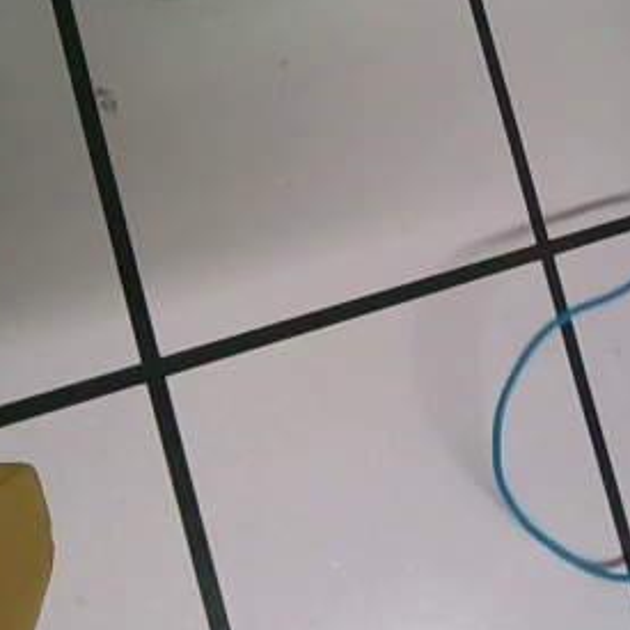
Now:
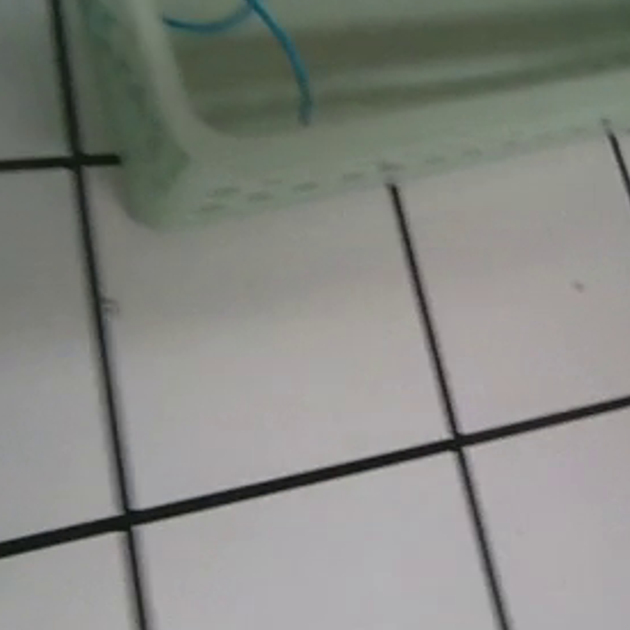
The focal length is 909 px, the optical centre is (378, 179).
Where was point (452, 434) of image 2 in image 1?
[539, 239]
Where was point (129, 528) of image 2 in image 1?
[158, 379]
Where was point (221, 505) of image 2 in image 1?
[268, 343]
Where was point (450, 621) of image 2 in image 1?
[543, 457]
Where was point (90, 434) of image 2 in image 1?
[95, 267]
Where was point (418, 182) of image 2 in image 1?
out of view
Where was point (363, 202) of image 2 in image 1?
out of view
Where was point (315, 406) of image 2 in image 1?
[374, 216]
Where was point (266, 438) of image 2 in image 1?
[318, 259]
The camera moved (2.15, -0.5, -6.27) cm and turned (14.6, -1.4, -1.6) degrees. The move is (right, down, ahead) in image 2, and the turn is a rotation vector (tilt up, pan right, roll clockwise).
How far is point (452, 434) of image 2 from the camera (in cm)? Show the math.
Match in image 1: (539, 239)
Lens distortion: small
With the camera's turn undone = (539, 239) rotated by (-14.6, 1.4, 1.6) degrees = (566, 487)
Shift in x = 566 - 452 = 114 px
Pixels from centre = 566 - 378 = 188 px
Depth = (focal length * move right - pixels from centre * move ahead) / shift = (909 * 2.15 - 188 * (-6.27)) / 114 = (1954.35 - (-1178.76)) / 114 = 3133.11 / 114 = 27.5 cm
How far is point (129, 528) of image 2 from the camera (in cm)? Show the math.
Match in image 1: (158, 379)
Lens distortion: small
With the camera's turn undone = (158, 379) rotated by (-14.6, 1.4, 1.6) degrees = (152, 633)
Shift in y = 633 - 528 = 105 px
Pixels from centre = 633 - 179 = 454 px
Depth = (focal length * move down - pixels from centre * move ahead) / shift = (909 * (-0.5) - 454 * (-6.27)) / 105 = (-454.5 - (-2846.58)) / 105 = 2392.08 / 105 = 22.8 cm
